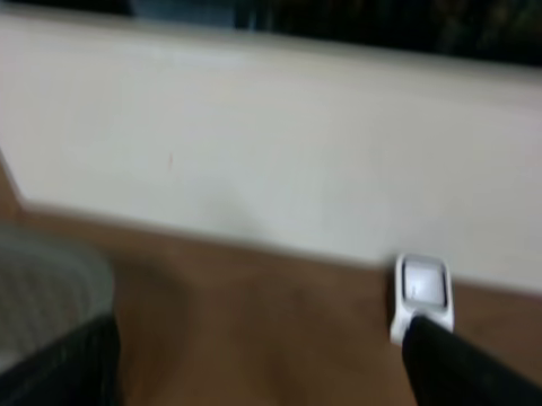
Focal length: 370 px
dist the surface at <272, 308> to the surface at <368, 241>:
21.8 cm
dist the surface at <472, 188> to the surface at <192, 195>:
47.5 cm
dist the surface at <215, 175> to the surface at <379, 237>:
32.1 cm
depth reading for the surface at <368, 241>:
69.1 cm
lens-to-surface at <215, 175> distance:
64.3 cm
